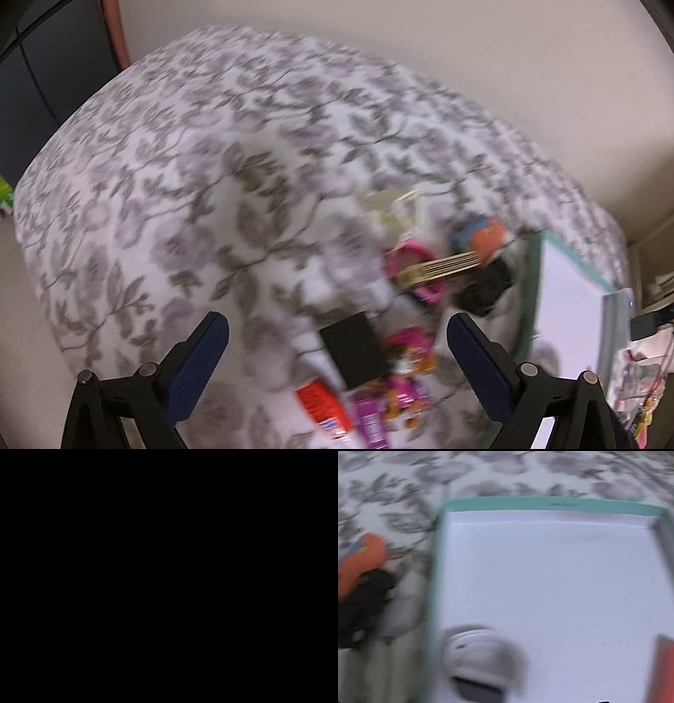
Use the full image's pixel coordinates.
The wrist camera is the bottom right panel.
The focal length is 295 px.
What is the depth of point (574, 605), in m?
0.230
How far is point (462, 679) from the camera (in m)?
0.181
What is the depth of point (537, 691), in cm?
20.2
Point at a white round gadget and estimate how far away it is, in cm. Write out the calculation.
Position in the image: (483, 658)
Opposite edges: (442, 658), (524, 675)
Size in the image = √((524 − 442)² + (675 − 658)²) = 84 px
Physical size ≈ 5.7 cm
Distance from the camera = focal length × physical size / size in the image = 295 × 5.7 / 84 = 20.0 cm
